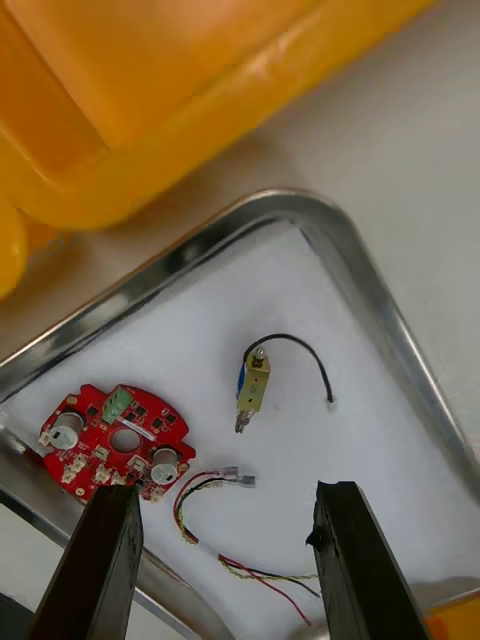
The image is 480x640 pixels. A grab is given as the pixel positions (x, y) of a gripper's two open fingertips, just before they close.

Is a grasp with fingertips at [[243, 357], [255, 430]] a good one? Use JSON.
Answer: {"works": false, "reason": "finger_hits_object"}

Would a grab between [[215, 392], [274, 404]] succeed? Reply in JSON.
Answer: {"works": true}

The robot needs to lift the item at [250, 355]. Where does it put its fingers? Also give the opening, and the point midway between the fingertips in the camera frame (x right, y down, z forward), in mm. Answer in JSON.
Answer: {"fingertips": [[218, 387], [276, 395]], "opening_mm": 36, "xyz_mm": [10, 48, 236]}

